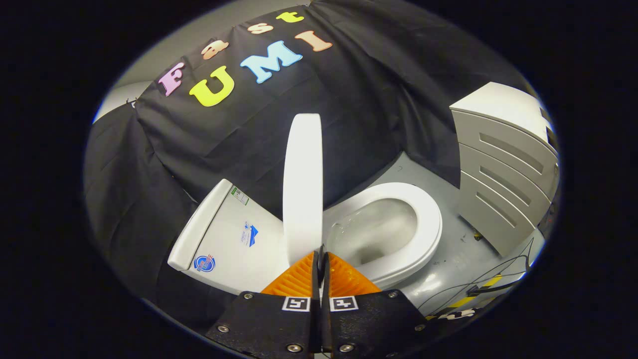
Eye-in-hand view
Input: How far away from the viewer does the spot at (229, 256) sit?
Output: I'd say 28.8cm.
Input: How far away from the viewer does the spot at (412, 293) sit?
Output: I'd say 46.5cm.
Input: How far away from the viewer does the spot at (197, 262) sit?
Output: I'd say 20.8cm.
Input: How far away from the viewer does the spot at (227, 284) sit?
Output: I'd say 23.2cm.
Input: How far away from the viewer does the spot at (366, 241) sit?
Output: I'd say 55.9cm.
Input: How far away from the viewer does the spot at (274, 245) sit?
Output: I'd say 44.3cm.
